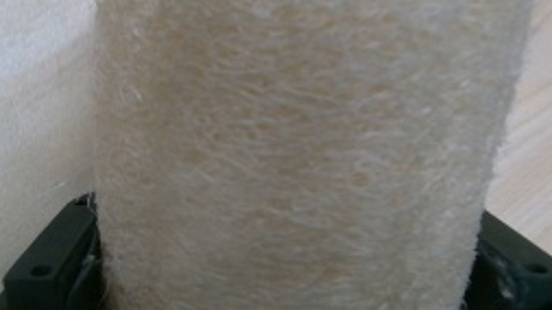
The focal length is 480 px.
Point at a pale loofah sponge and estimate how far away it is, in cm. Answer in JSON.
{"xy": [310, 49], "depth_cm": 5.0}
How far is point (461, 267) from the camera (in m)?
0.07
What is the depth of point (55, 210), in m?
0.11
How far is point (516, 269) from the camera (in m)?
0.07
